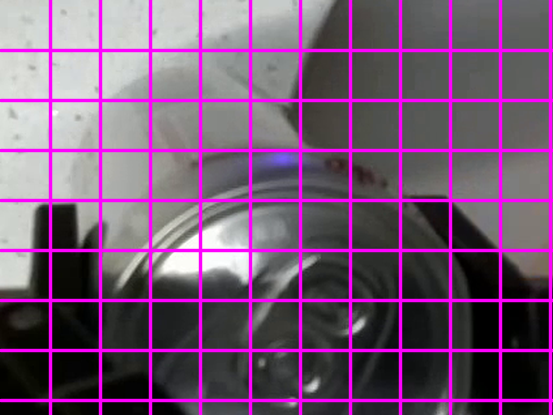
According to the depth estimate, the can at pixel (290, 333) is 14.8cm from the camera.
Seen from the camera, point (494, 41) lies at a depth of 29.9cm.
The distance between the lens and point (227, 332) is 14.6cm.
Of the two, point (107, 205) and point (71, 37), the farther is point (71, 37).
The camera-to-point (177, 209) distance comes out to 14.3cm.
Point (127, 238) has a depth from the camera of 14.5cm.
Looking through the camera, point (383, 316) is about 15.0cm away.
